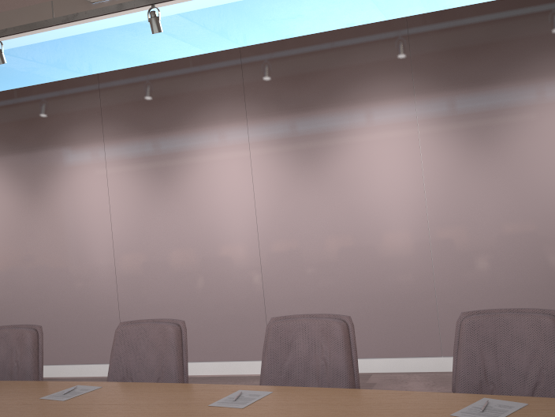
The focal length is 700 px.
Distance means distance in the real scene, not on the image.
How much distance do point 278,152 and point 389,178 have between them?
1049 millimetres

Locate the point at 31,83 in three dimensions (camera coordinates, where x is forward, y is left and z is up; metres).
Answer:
(7.66, 2.71, 1.38)

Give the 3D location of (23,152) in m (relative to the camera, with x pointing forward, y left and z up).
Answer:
(7.33, 2.68, 0.59)

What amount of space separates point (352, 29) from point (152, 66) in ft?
6.60

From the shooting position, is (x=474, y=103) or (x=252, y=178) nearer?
(x=474, y=103)

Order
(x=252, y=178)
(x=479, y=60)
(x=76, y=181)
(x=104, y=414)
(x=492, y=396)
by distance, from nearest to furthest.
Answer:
(x=492, y=396) < (x=104, y=414) < (x=479, y=60) < (x=252, y=178) < (x=76, y=181)

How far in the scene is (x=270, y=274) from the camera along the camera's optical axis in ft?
21.2

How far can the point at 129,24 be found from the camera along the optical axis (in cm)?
724

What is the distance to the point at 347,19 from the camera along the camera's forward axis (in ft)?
21.3

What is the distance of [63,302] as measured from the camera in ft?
23.7

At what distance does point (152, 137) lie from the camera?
6.82 metres

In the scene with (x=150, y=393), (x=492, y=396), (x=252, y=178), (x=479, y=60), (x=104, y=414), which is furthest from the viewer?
(x=252, y=178)

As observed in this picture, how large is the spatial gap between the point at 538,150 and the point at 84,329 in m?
4.65

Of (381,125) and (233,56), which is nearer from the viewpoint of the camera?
(381,125)

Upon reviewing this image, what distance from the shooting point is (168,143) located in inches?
266

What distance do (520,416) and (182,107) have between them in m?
4.98

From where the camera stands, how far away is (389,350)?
6.12 m

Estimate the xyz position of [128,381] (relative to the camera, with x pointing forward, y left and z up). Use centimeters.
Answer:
(388, 82, -95)

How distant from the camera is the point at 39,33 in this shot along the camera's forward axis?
7.61 m

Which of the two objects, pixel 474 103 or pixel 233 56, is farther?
pixel 233 56

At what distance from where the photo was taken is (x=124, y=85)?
691cm

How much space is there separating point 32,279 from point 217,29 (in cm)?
322

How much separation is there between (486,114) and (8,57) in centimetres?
522
